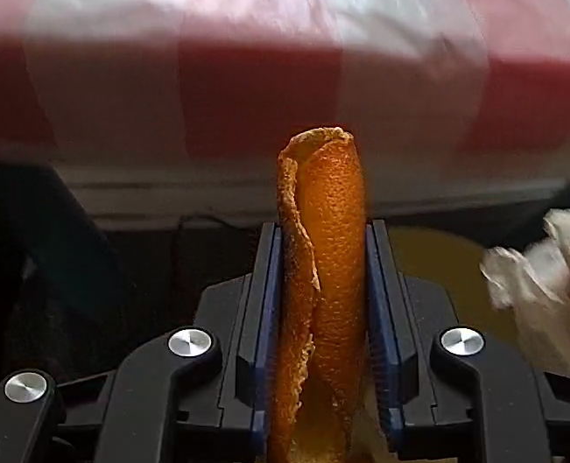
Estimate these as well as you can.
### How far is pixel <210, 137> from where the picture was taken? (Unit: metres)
Approximately 0.195m

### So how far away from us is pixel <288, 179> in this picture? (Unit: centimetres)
Approximately 12.0cm

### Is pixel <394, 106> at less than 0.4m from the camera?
Yes

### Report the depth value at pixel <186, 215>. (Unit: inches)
Approximately 23.6in

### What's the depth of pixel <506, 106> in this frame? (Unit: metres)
Approximately 0.189m

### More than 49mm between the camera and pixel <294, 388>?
Yes

